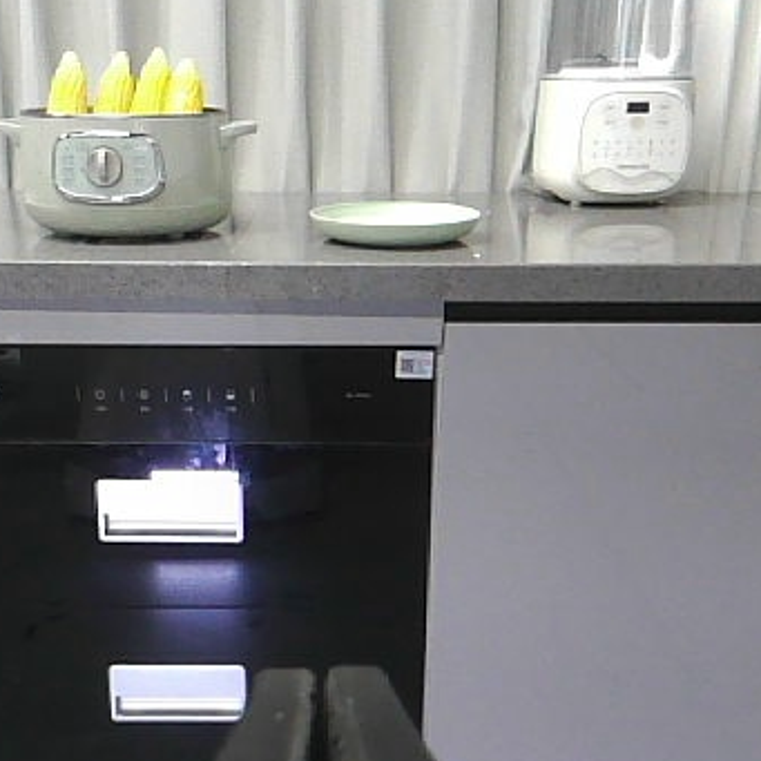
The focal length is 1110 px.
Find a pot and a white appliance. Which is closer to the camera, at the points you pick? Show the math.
Pot: pixel (103, 175), depth ≈ 118.9 cm
White appliance: pixel (614, 97), depth ≈ 147.9 cm
Depths: 118.9 < 147.9
Closer to the camera: pot
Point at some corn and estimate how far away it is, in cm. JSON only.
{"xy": [68, 83], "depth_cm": 131.4}
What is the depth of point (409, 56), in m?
1.676
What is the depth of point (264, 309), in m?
1.168
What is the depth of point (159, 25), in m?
1.665
